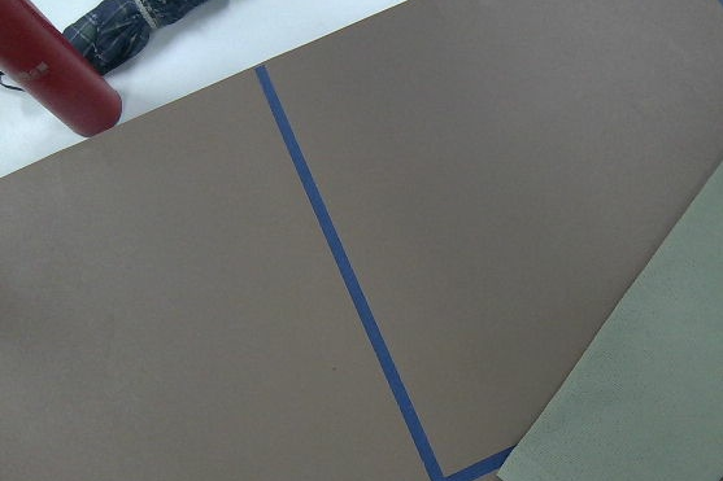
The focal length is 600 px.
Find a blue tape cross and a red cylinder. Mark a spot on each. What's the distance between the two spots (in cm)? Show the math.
Blue tape cross: at (367, 319), depth: about 47.8 cm
Red cylinder: at (39, 60), depth: about 55.9 cm
Difference in the image plane: about 39.2 cm
Depth difference = 55.9 - 47.8 = 8.1 cm
Straight-line distance = sqrt(difference in the image plane^2 + depth difference^2) = sqrt(39.2^2 + 8.1^2) = 40.0 cm
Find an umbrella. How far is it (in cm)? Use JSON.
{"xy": [113, 31], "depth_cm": 64.9}
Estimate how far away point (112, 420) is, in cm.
47.2
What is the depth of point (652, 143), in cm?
49.9
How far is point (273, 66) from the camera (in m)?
0.548
